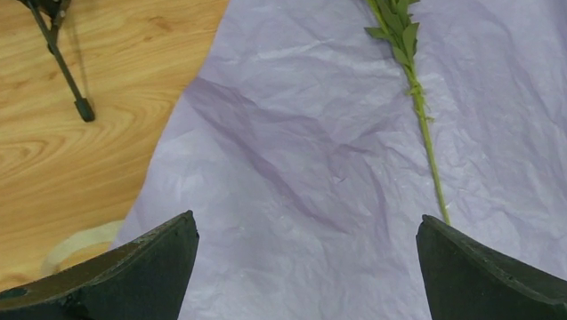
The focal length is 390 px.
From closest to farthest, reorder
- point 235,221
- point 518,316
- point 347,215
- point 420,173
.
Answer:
point 518,316
point 235,221
point 347,215
point 420,173

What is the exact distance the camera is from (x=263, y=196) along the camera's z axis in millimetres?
312

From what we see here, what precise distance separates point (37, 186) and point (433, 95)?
0.38 m

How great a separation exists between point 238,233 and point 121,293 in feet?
0.70

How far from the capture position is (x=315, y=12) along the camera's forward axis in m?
0.39

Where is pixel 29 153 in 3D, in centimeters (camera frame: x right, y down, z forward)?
(-23.4, -0.6, 37.1)

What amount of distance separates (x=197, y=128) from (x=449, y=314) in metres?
0.25

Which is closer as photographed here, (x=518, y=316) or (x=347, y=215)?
(x=518, y=316)

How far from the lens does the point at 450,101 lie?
36.8 cm

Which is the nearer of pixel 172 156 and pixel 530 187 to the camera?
pixel 172 156

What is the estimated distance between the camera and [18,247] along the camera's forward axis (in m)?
0.35

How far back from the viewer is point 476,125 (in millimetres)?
362

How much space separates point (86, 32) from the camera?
15.54 inches

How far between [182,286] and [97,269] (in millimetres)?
46

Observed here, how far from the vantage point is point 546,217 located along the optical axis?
34.5 cm

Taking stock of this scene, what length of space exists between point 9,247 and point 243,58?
0.27 meters

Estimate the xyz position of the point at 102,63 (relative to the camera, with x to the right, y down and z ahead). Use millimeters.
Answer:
(-174, -93, 388)

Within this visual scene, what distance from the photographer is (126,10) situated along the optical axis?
1.309ft

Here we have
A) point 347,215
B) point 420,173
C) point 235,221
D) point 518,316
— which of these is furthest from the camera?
point 420,173

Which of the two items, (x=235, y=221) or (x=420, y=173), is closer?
(x=235, y=221)

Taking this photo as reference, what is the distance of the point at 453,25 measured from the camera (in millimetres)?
387

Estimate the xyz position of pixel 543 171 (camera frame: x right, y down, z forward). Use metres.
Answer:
(0.251, 0.011, 0.352)

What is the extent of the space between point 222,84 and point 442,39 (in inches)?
8.87
